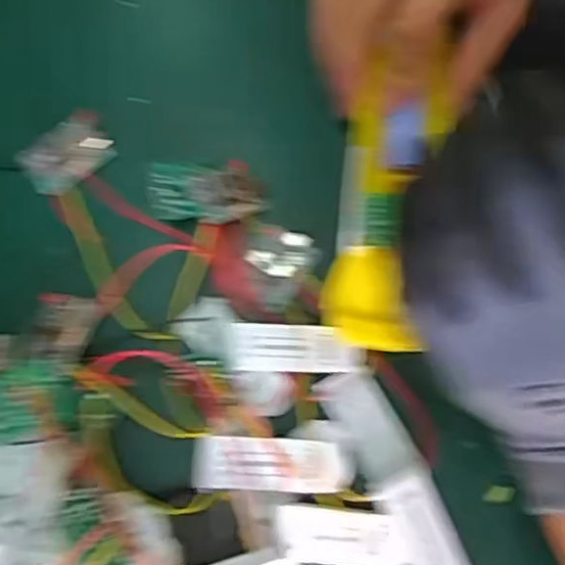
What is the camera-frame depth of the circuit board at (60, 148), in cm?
32.6
